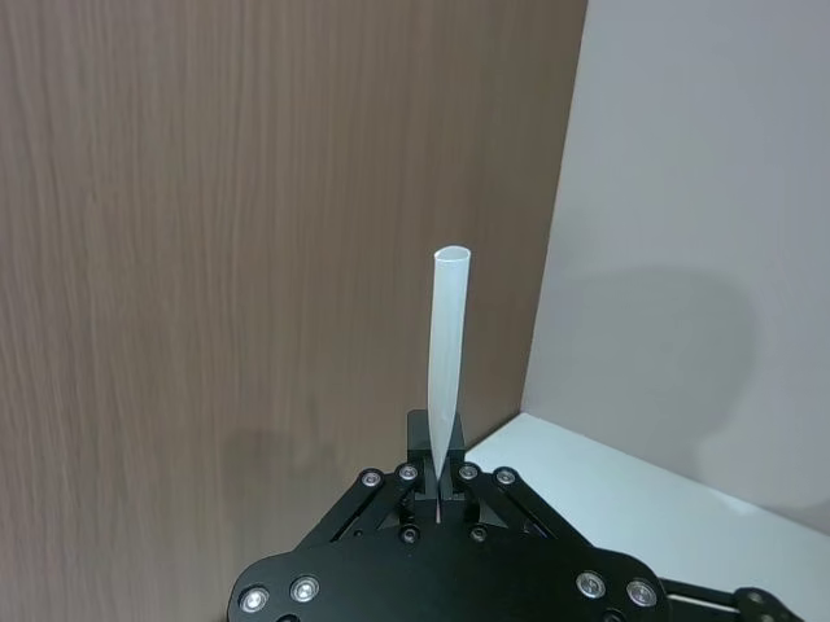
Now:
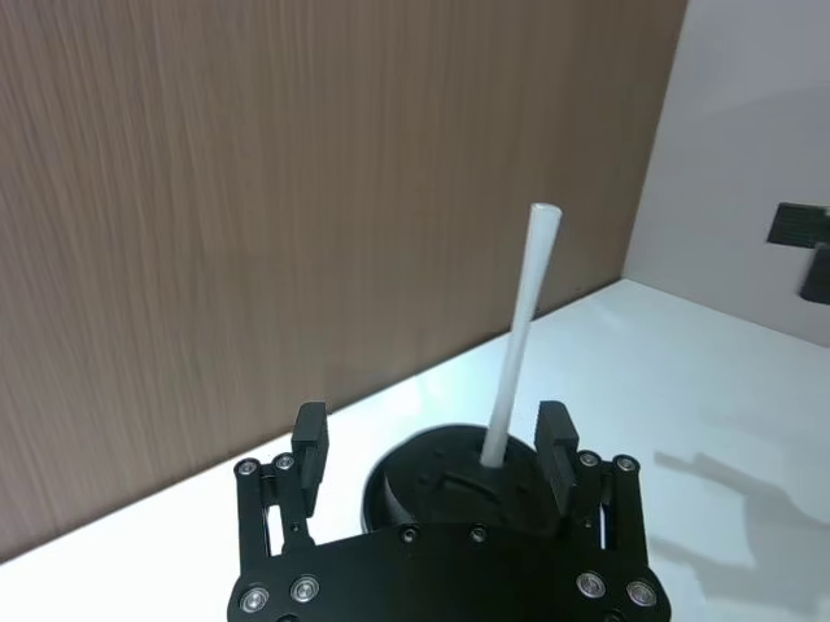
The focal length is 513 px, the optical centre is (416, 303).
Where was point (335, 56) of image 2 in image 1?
[256, 293]
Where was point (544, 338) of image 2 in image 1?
hidden
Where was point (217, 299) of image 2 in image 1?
[133, 527]
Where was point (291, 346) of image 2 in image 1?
[202, 549]
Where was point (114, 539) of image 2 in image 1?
out of view
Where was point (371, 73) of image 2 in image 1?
[287, 298]
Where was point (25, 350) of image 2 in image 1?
out of view
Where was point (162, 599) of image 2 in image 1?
out of view
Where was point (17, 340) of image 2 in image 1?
out of view
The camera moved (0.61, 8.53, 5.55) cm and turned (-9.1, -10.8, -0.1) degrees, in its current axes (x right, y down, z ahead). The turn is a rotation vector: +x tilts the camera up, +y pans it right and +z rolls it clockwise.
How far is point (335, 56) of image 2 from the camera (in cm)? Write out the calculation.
Match in image 1: (256, 293)
Lens distortion: small
Corrected for the turn = (256, 293) rotated by (9.1, 10.8, 0.1) degrees = (356, 212)
Disparity in y = 212 − 56 = 156 px
Pixels from centre = 212 − 303 = -91 px
Depth = (focal length × move down − pixels from centre × move ahead) / disparity = (513 × 8.53 − (-91) × 5.55) / 156 = (4375.89 − (-505.05)) / 156 = 4880.94 / 156 = 31.3 cm
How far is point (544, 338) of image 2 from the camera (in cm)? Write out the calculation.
Match in image 1: hidden, so can't triangulate
Depth ≈ 57.6 cm
